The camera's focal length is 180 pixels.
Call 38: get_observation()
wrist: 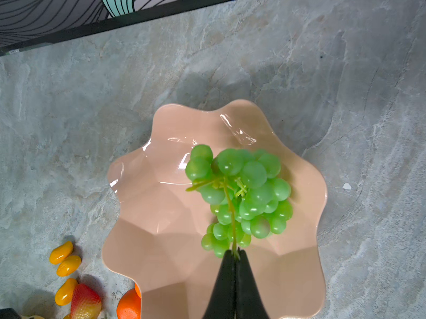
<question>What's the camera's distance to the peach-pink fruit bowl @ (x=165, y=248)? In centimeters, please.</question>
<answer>about 25.0 cm</answer>
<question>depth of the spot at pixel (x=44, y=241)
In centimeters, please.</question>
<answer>about 37.2 cm</answer>
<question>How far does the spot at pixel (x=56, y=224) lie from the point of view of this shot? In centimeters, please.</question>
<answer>about 36.3 cm</answer>
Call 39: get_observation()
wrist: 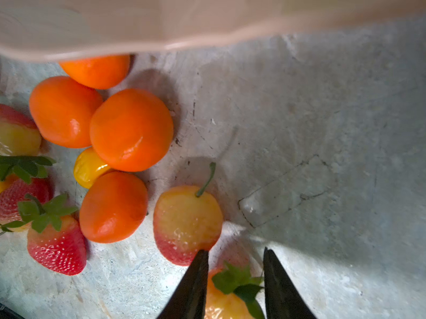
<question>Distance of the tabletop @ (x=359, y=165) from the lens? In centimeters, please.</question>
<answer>about 7.7 cm</answer>
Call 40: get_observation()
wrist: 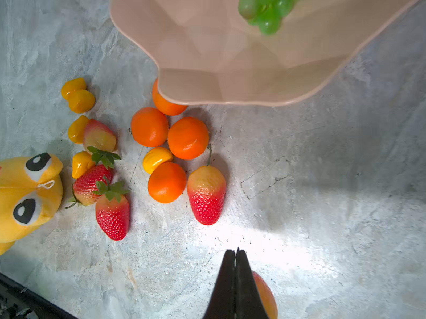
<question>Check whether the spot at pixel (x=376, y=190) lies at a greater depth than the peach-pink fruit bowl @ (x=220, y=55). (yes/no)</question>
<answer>no</answer>
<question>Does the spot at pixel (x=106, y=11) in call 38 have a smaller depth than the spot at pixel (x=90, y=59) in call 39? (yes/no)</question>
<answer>no</answer>
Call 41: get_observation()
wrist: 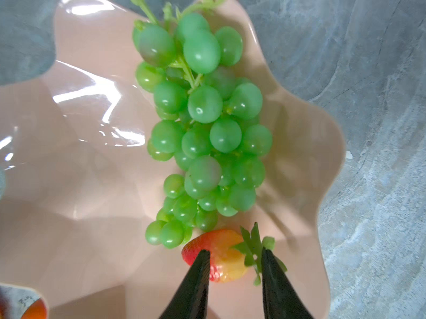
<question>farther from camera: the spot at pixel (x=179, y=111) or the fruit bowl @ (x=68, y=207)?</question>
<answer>the fruit bowl @ (x=68, y=207)</answer>
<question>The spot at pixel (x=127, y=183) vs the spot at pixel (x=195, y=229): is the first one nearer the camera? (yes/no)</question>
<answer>no</answer>
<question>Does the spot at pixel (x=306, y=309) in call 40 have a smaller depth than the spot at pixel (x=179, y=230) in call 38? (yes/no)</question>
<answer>yes</answer>
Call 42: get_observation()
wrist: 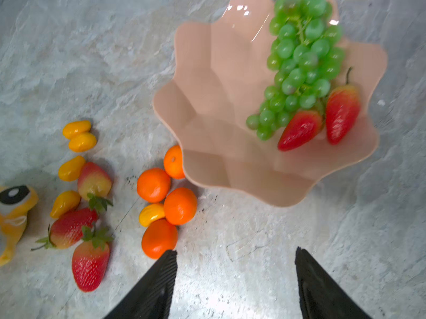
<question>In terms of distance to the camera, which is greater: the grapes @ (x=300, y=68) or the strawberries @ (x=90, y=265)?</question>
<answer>the strawberries</answer>
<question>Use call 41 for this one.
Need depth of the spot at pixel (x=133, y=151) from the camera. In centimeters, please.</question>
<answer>about 18.2 cm</answer>
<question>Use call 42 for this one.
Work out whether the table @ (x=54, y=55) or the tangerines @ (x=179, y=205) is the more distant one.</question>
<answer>the table</answer>
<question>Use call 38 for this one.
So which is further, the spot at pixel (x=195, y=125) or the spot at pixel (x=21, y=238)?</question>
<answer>the spot at pixel (x=21, y=238)</answer>
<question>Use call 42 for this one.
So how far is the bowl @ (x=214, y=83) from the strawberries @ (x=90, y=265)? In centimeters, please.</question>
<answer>about 27.2 cm</answer>
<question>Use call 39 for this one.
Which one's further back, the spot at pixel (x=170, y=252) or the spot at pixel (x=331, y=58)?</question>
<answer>the spot at pixel (x=170, y=252)</answer>
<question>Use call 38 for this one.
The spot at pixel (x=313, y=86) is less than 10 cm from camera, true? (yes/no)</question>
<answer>no</answer>
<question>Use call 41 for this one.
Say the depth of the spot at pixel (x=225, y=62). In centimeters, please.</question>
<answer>about 9.8 cm</answer>
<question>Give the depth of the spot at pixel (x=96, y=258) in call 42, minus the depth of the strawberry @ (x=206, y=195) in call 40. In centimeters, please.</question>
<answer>7.0 cm</answer>
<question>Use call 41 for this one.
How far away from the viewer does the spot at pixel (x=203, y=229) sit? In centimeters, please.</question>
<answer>about 14.7 cm</answer>
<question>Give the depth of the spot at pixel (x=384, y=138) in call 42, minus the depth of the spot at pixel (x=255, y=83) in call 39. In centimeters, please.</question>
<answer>11.8 cm</answer>
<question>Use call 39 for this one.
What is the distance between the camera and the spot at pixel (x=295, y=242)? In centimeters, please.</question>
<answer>about 9.8 cm</answer>
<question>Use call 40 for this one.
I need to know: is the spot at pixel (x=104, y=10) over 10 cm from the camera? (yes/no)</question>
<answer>yes</answer>
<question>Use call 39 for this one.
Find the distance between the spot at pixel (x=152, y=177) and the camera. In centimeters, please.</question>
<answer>about 13.6 cm</answer>
